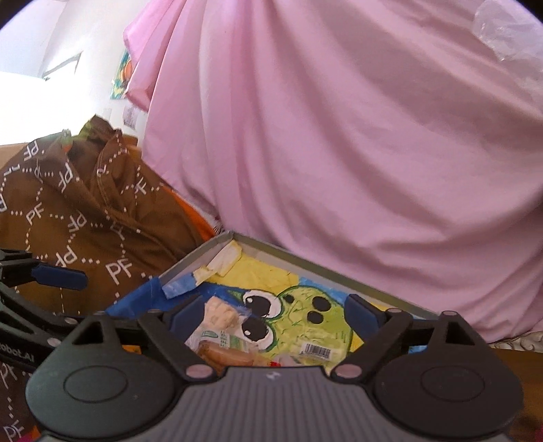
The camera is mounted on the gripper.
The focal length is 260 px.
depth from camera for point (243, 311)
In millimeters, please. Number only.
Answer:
268
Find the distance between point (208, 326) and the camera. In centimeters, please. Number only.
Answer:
22.0
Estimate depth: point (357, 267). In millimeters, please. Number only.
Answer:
314
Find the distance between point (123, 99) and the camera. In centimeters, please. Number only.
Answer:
57.6
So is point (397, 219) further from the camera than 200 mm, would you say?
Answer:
Yes
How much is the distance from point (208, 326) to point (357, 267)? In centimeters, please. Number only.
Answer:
20.0
